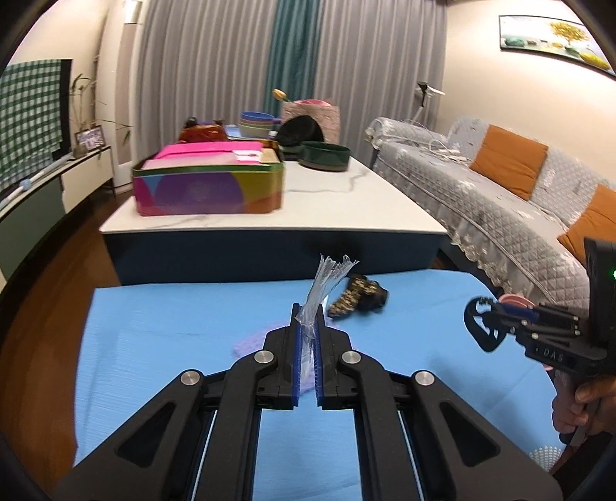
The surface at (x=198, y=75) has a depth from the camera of 1412 mm.
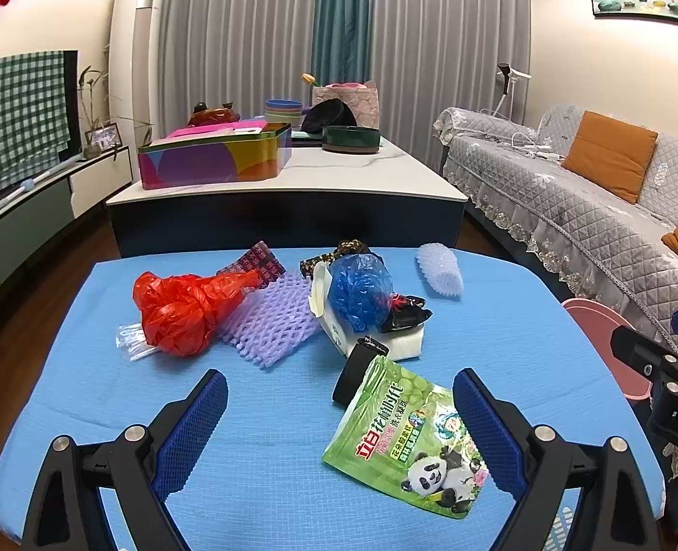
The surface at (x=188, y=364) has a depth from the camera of 256 mm.
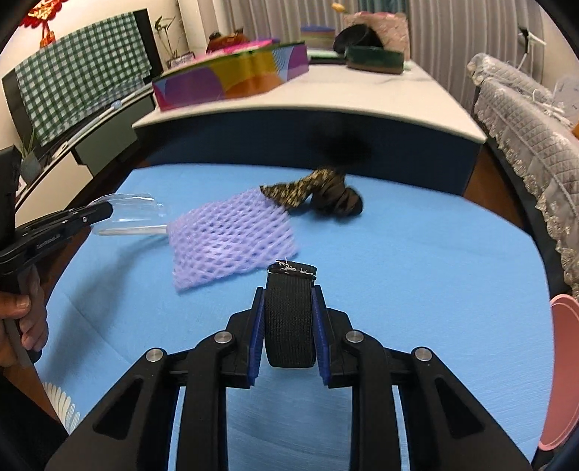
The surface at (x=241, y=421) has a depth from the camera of 127 mm.
